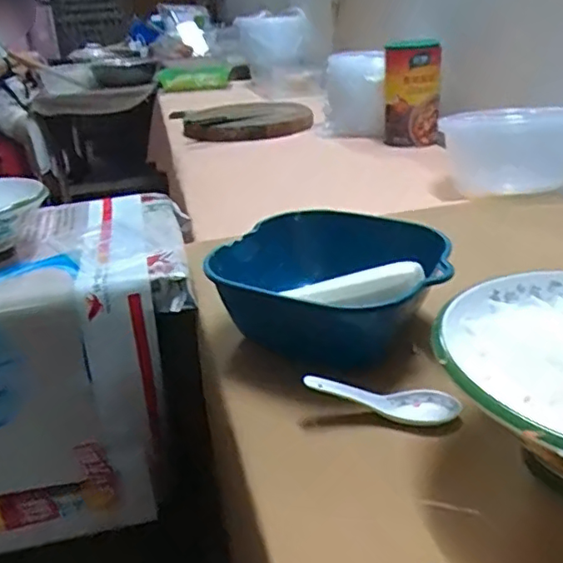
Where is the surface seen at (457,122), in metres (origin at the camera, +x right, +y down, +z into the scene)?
(0.287, -0.260, 0.975)

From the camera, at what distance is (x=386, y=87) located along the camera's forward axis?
130.1 centimetres

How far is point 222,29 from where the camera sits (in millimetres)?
2637

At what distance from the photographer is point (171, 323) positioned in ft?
2.314

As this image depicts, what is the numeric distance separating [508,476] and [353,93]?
1075mm

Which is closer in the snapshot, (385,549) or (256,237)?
(385,549)

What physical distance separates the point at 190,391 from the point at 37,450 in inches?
7.91

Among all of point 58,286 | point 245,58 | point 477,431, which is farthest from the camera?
point 245,58

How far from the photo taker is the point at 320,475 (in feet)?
1.425

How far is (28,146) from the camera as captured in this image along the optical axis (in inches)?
85.73

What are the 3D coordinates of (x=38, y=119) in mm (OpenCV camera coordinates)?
(-819, -547, 2021)

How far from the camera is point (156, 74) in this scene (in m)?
2.146

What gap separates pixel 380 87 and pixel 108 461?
97.4 cm

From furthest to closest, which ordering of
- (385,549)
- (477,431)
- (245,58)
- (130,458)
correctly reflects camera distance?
(245,58)
(130,458)
(477,431)
(385,549)

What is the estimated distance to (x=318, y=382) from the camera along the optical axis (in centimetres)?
48.2

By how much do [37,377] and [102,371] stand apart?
0.074 metres

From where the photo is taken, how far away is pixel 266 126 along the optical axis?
1387 millimetres

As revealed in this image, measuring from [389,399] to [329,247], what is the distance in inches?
7.95

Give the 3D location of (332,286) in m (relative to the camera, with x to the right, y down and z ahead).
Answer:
(0.047, 0.004, 0.551)

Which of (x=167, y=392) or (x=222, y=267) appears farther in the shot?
(x=167, y=392)

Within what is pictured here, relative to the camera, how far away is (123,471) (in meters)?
0.774

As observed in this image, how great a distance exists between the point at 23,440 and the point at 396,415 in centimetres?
48.4
